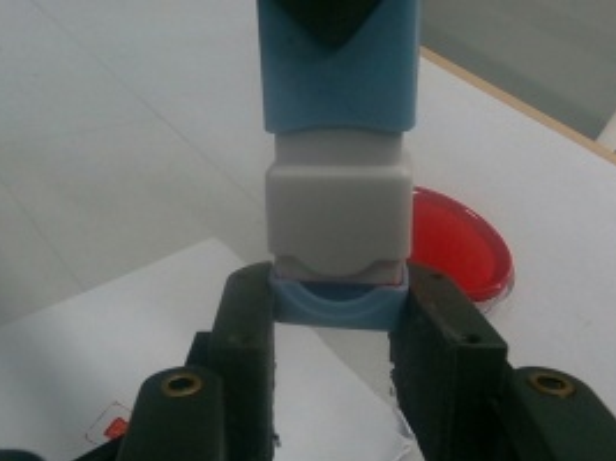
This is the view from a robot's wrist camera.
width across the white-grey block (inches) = 0.9
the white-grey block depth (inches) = 3.1
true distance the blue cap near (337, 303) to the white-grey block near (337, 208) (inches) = 0.7
